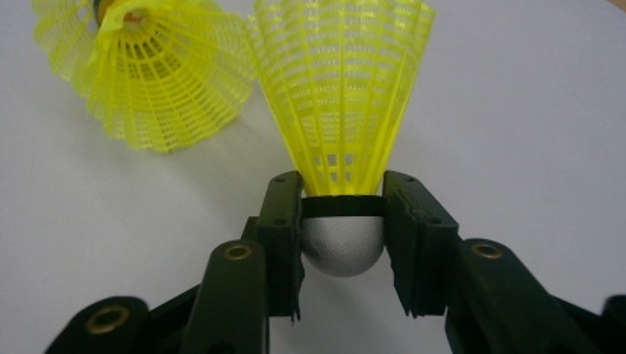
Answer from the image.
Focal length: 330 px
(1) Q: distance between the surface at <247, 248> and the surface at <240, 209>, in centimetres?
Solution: 7.8 centimetres
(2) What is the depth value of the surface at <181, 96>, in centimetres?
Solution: 15.3 centimetres
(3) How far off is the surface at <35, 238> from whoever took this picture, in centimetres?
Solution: 12.5 centimetres
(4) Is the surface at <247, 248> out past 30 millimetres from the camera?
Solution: Yes
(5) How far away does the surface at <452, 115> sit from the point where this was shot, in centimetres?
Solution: 18.4 centimetres
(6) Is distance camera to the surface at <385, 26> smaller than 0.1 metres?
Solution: Yes
